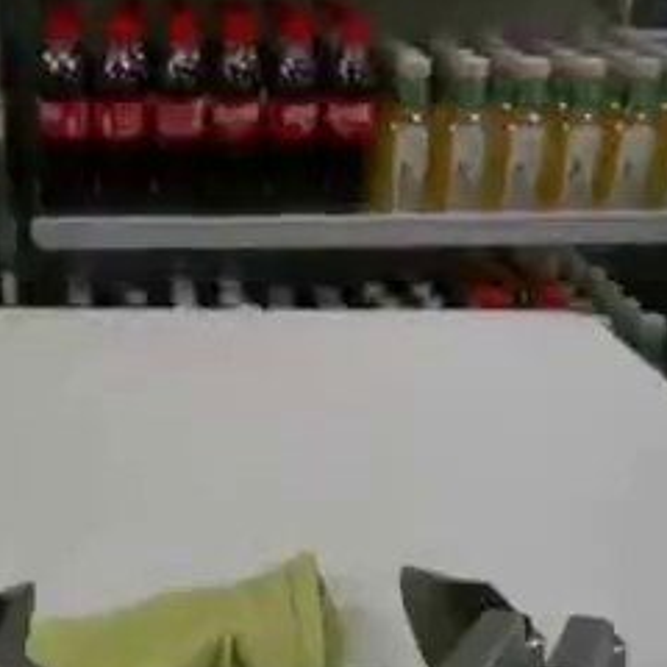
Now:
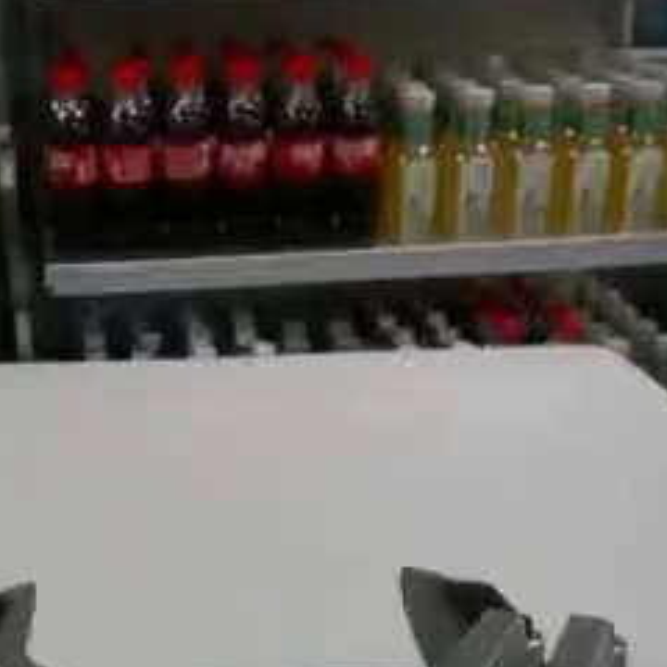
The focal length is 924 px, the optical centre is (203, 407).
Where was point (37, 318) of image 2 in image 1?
[22, 275]
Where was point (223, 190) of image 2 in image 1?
[215, 149]
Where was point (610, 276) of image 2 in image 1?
[595, 253]
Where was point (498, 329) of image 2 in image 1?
[485, 301]
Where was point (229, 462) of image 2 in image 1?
[203, 409]
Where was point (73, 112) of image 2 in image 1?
[65, 63]
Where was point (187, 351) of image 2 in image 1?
[173, 308]
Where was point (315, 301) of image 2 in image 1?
[302, 266]
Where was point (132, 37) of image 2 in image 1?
out of view
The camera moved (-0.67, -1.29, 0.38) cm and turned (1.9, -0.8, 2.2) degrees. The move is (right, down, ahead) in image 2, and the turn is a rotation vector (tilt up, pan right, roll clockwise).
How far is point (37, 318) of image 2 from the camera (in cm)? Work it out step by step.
Same point in image 1: (22, 275)
Lens distortion: small
Corrected for the turn = (22, 275) rotated by (-1.9, 0.8, -2.2) degrees = (32, 313)
Parallax in x = 32 - 37 = -5 px, too small to triangulate
Depth ≈ 111.5 cm
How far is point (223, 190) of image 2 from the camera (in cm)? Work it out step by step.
Same point in image 1: (215, 149)
Lens distortion: small
Corrected for the turn = (215, 149) rotated by (-1.9, 0.8, -2.2) degrees = (218, 181)
Parallax in y = 181 - 190 = -9 px, too small to triangulate
Depth ≈ 115.4 cm
